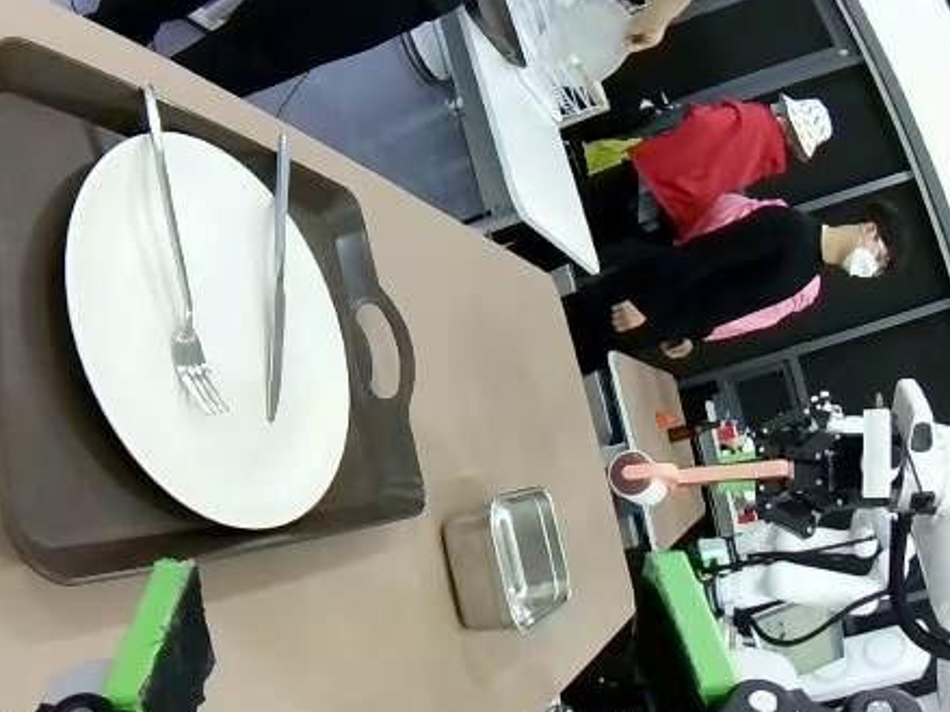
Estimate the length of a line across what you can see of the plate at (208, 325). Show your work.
Physical size: about 25.1 cm
Opposite edges: (115, 148), (299, 516)
Size in the image = sqrt((299 - 115)^2 + (516 - 148)^2) = 411 px
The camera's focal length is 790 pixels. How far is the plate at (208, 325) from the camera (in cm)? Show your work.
Depth = focal length * physical size / size in the image = 790 * 25.1 / 411 = 48.2 cm
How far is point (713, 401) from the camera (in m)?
4.38
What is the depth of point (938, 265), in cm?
366.5
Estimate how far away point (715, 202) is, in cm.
264.8
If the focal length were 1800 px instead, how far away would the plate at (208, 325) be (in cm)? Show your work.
Depth = focal length * physical size / size in the image = 1800 * 25.1 / 411 = 109.9 cm
